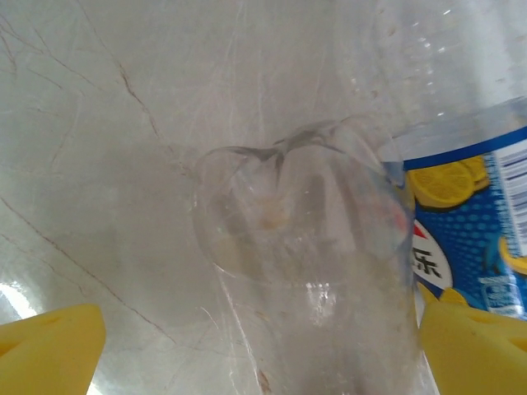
I need to move sideways to line up with the bottle located at column 434, row 66, and the move is 8 cm right.
